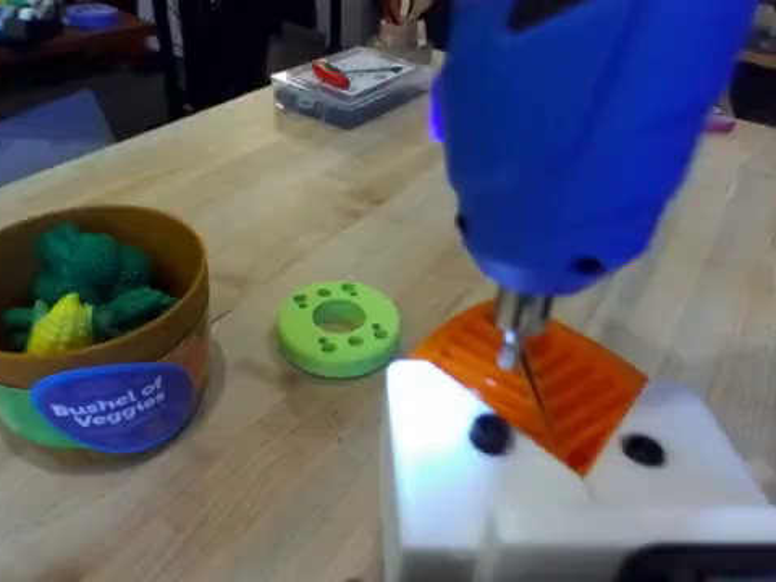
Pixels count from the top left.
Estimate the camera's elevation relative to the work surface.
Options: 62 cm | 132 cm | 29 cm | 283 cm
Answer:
29 cm
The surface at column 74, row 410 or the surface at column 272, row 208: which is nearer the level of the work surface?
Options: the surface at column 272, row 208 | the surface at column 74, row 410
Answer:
the surface at column 272, row 208
